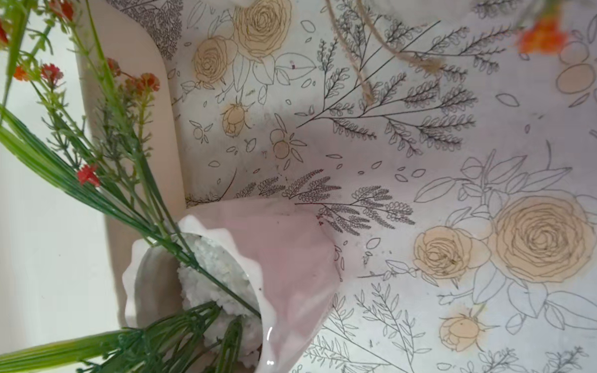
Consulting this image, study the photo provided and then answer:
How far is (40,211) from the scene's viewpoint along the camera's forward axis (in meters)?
0.298

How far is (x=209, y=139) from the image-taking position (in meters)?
0.227

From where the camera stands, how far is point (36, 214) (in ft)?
0.987

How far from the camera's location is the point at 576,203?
0.520 ft

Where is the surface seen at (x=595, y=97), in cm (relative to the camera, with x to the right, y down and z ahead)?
(12.4, -3.3, 15.6)

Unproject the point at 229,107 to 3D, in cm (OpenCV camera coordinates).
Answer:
(-4.6, -4.7, 22.0)

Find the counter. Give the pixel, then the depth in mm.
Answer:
(524, 368), 166 mm

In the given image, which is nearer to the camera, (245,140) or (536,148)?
(536,148)

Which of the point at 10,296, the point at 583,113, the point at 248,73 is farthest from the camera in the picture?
the point at 10,296

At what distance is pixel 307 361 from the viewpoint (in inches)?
8.11

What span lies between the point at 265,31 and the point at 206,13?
46mm

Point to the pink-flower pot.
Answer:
(291,266)

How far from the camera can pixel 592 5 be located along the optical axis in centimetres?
15.6

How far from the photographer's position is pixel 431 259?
0.590 feet

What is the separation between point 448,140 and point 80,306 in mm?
322

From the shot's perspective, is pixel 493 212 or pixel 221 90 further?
pixel 221 90

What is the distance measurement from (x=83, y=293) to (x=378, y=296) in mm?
261

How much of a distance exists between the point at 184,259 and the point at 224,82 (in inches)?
4.89

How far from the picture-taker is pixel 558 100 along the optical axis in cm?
16.0
